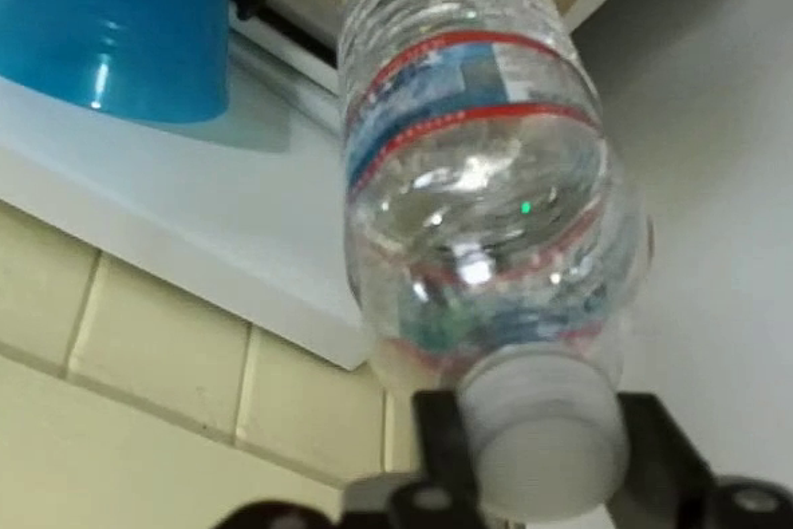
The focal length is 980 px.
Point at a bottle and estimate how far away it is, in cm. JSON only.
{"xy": [497, 228], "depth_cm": 19.1}
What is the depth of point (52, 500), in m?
0.378
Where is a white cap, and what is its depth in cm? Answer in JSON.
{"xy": [539, 405], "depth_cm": 16.1}
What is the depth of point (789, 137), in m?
0.422
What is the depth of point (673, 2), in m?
0.499
